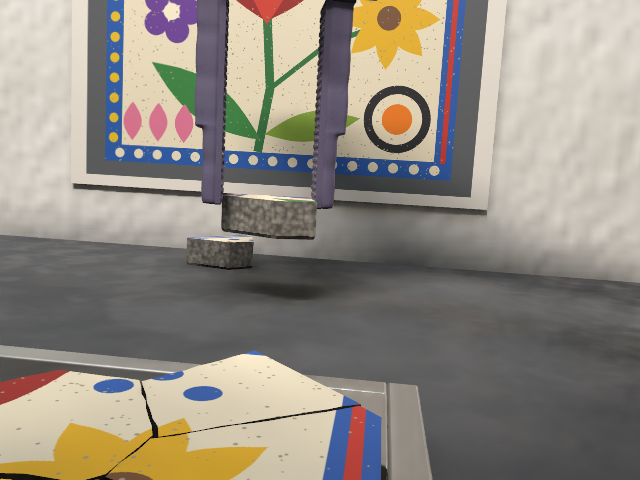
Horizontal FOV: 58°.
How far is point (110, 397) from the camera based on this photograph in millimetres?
131

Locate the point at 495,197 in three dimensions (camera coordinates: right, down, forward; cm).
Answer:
(16.0, -3.9, 52.4)

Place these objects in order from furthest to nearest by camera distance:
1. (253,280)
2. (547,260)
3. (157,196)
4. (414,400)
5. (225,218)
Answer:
(157,196) → (547,260) → (253,280) → (225,218) → (414,400)

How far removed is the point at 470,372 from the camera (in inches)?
9.60

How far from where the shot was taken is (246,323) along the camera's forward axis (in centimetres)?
29.9

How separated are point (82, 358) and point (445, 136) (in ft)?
1.323

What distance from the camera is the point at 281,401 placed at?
0.135 meters

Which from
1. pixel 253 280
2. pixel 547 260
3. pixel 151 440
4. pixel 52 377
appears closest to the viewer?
pixel 151 440

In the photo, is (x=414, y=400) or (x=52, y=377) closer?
(x=52, y=377)

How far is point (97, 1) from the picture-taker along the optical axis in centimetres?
54.0

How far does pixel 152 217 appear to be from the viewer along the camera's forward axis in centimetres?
56.2

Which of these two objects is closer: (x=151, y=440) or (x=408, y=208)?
(x=151, y=440)

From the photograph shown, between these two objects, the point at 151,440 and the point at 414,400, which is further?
the point at 414,400

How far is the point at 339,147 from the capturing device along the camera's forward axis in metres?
0.530

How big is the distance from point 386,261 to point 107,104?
30.6cm

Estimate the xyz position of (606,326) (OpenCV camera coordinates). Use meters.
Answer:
(0.169, 0.051, 0.339)

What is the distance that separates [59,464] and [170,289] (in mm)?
272

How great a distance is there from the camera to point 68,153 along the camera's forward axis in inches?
22.23

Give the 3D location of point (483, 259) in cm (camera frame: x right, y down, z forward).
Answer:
(15.1, 1.8, 53.2)

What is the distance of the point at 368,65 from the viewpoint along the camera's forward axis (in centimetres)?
51.9

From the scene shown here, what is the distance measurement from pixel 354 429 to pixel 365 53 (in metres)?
0.449

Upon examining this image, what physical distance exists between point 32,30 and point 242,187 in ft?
0.838

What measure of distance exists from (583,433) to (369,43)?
0.408 meters
